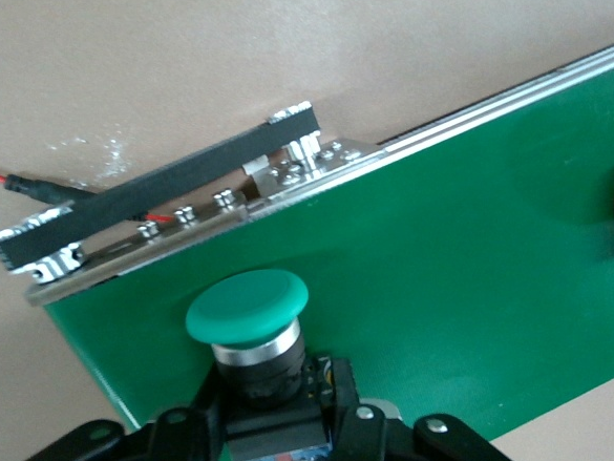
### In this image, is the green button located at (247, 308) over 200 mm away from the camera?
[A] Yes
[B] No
B

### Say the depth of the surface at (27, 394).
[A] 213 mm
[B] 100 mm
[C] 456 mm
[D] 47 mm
A

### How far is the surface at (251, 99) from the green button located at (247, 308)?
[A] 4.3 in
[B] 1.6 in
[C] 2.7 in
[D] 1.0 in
A

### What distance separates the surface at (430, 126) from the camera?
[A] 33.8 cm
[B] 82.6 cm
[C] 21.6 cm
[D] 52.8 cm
C

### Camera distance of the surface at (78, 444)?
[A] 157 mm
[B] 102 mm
B

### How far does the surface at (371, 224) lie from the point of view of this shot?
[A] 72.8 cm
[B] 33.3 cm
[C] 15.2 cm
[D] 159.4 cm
C

